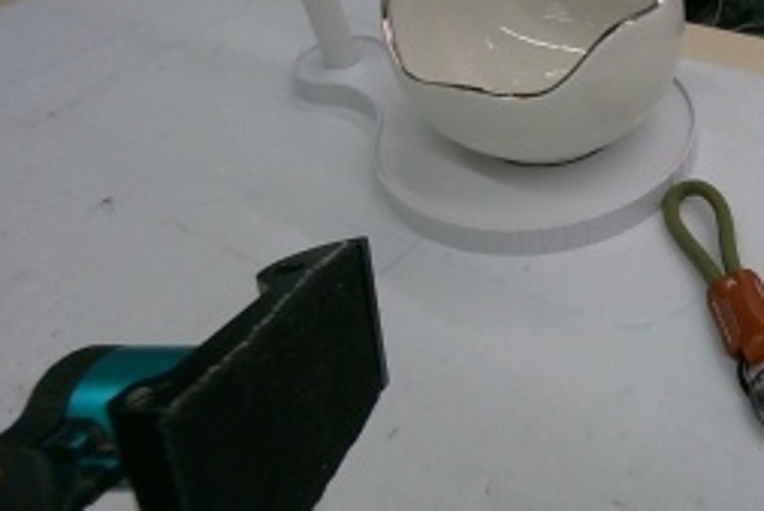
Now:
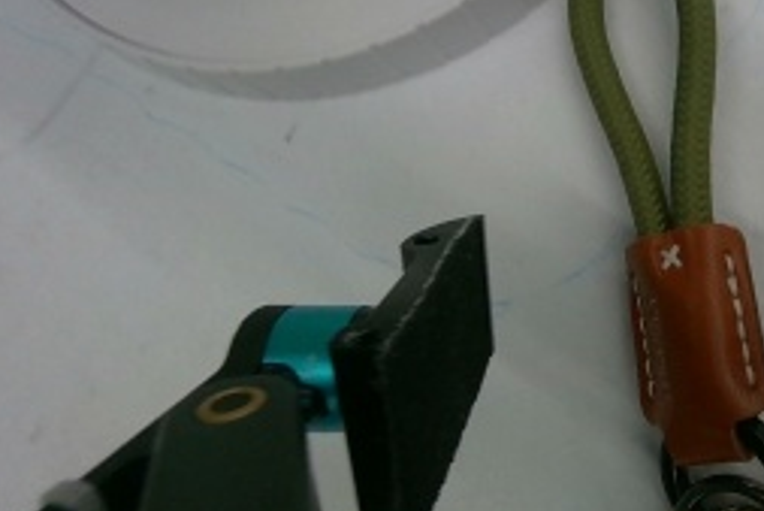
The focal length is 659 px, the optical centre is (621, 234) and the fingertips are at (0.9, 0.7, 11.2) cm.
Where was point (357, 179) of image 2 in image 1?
[562, 283]
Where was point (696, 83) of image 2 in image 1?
[728, 232]
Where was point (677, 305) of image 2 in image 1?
[737, 297]
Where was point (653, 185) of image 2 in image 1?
[715, 269]
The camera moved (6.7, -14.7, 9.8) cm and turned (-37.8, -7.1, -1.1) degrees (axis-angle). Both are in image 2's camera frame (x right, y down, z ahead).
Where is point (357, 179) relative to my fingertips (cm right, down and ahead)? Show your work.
Same point in image 1: (562, 283)
Lens distortion: small
Corrected for the turn = (562, 283) rotated by (37.8, 7.1, 1.1) degrees = (647, -203)
Parallax in y = -203 − 179 = -382 px
Pixels from centre = -203 − 234 = -437 px
Depth = (focal length × move down − pixels from centre × move ahead) ÷ parallax = (659 × (-14.7) − (-437) × 9.8) ÷ (-382) = (-9687.3 − (-4282.6)) ÷ (-382) = -5404.7 ÷ (-382) = 14.1 cm
Right of the camera = (x − centre x) × depth ÷ focal length = (357 − 621) × 14.1 ÷ 659 = -5.6 cm
Down from the camera = (y − centre y) × depth ÷ focal length = (179 − 234) × 14.1 ÷ 659 = -1.2 cm
From the fingertips = (right, down, depth) − fingertips = (-5.6, -1.2, 14.1) − (0.9, 0.7, 11.2) = (-6.5, -1.9, 2.9) cm
Between the fingers? no
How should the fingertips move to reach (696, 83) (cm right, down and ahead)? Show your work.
Same point in image 1: (728, 232)
Lens distortion: small
Corrected for the turn = (728, 232) rotated by (37.8, 7.1, 1.1) degrees = (864, -287)
Parallax in y = -287 − 83 = -370 px
Pixels from centre = -287 − 234 = -521 px
Depth = (focal length × move down − pixels from centre × move ahead) ÷ parallax = (659 × (-14.7) − (-521) × 9.8) ÷ (-370) = (-9687.3 − (-5105.8)) ÷ (-370) = -4581.5 ÷ (-370) = 12.4 cm
Right of the camera = (x − centre x) × depth ÷ focal length = (696 − 621) × 12.4 ÷ 659 = 1.4 cm
Down from the camera = (y − centre y) × depth ÷ focal length = (83 − 234) × 12.4 ÷ 659 = -2.8 cm
From the fingertips = (right, down, depth) − fingertips = (1.4, -2.8, 12.4) − (0.9, 0.7, 11.2) = (0.5, -3.5, 1.2) cm
Between the fingers? no
